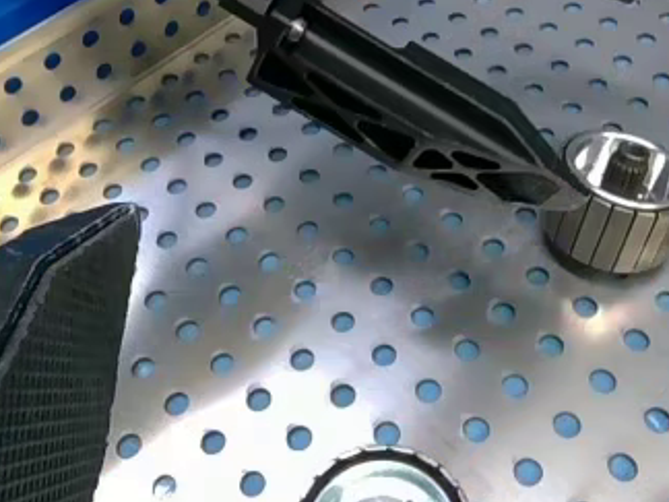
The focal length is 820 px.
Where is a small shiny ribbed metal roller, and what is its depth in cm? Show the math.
Location: (636, 186)
Endpoints: (598, 269), (637, 139)
Size in pixels = sqrt((637 - 598)**2 + (269 - 139)**2) = 136 px
Real size ~ 3.5 cm
Distance from the camera = focal length * real size / size in pixels = 820 * 3.5 / 136 = 21.1 cm
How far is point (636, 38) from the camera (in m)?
0.278
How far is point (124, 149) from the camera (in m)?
0.274
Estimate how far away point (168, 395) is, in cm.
20.9
